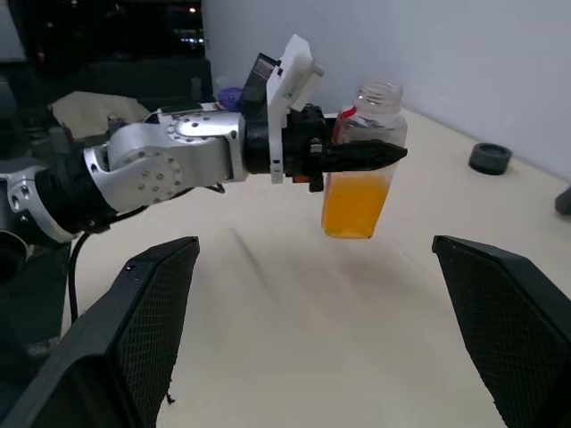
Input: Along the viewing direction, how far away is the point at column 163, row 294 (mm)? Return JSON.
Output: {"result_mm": 75}
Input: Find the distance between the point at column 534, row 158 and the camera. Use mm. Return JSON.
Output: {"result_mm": 633}
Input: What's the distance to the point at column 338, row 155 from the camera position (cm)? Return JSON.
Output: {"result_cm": 29}
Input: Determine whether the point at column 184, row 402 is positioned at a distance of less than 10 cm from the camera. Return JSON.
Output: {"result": false}
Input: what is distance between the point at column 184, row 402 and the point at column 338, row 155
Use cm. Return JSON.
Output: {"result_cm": 23}
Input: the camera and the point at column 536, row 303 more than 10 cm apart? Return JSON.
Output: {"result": false}
